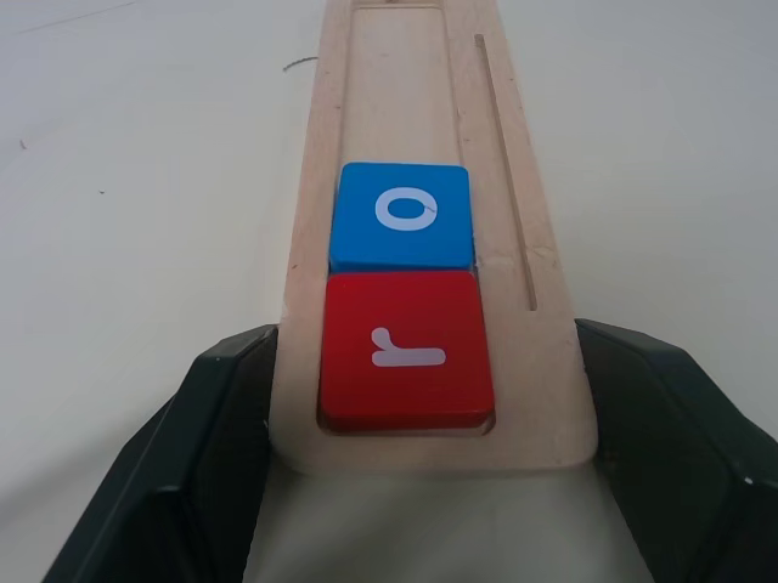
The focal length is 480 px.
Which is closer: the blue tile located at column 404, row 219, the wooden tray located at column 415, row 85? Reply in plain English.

The closer one is the blue tile.

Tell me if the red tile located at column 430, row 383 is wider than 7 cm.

no

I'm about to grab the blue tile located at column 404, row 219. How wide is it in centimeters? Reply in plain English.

Around 3.0 cm across.

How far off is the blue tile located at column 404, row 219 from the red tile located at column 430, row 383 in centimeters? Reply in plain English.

Straight line: 3.8 cm.

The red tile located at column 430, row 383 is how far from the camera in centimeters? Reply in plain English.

8.3 cm from the camera.

